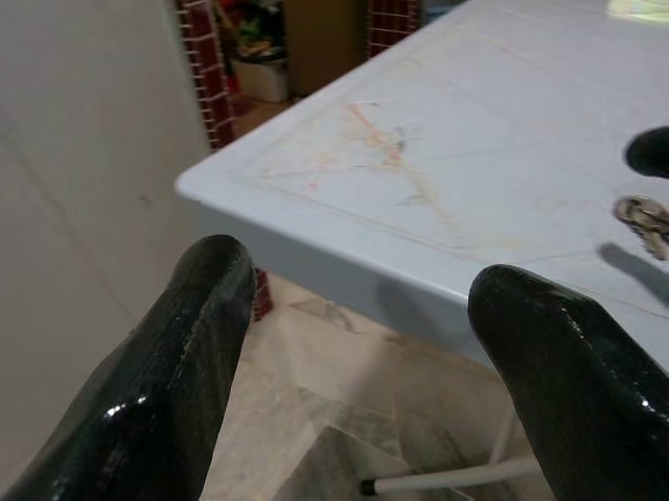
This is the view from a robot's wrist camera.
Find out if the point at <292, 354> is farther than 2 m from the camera No.
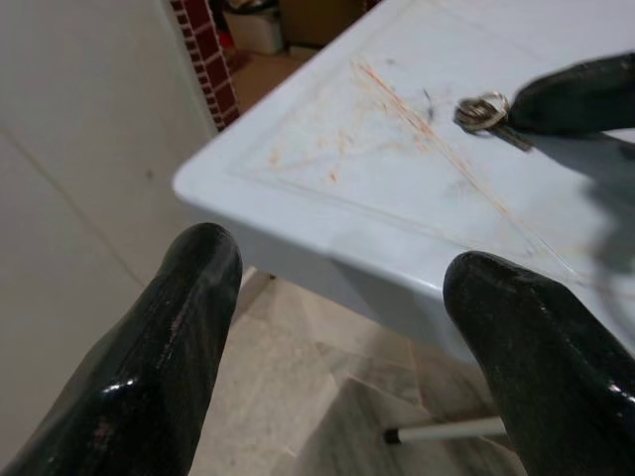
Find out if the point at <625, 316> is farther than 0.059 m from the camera Yes.
